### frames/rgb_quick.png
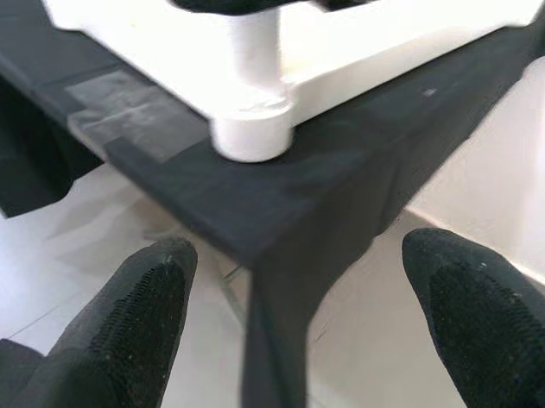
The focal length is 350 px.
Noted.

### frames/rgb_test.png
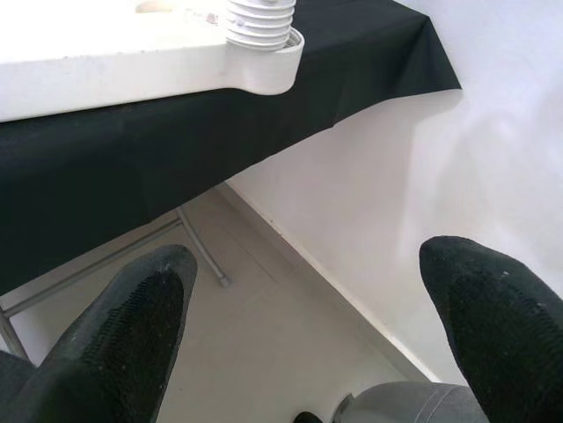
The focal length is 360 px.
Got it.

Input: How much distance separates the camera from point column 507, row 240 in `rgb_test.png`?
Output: 21.8 in.
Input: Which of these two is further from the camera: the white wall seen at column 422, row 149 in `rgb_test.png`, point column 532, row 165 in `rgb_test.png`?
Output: The white wall seen at column 422, row 149 in `rgb_test.png`.
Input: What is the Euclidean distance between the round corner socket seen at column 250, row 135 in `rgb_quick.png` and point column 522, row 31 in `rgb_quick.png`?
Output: 18.1 in.
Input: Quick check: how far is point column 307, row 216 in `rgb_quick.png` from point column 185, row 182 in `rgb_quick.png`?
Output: 3.4 in.
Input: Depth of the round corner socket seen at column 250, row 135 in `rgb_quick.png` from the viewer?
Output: 9.3 in.
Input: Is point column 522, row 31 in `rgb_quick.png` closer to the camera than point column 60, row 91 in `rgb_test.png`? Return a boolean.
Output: False
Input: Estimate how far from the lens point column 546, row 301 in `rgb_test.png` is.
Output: 2.6 in.
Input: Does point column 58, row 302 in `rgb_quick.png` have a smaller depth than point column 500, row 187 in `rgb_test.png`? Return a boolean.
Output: False
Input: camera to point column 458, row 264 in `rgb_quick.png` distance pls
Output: 3.1 in.
